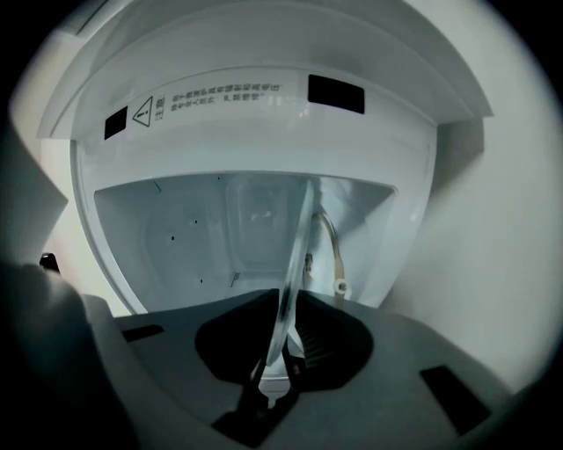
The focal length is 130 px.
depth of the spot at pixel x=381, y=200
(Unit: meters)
About 0.073 meters.
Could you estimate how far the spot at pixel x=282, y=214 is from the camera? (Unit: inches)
About 12.1 inches.
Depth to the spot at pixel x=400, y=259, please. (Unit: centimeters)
About 7.4 centimeters.
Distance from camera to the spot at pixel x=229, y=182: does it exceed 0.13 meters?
Yes.
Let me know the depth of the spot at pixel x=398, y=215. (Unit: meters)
About 0.066 meters.
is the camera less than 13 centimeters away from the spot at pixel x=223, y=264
No.
